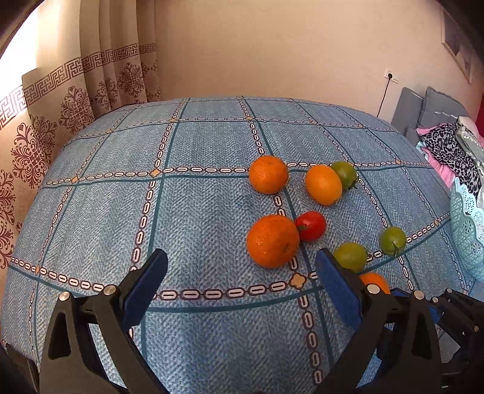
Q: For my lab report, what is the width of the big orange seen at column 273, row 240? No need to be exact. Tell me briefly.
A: About 37 mm.
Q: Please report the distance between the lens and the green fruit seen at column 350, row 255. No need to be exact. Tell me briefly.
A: Somewhere near 117 mm.
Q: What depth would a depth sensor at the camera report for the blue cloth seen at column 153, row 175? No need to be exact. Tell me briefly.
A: Somewhere near 186 mm.
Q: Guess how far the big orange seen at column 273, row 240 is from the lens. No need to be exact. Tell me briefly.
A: 116 mm or so.
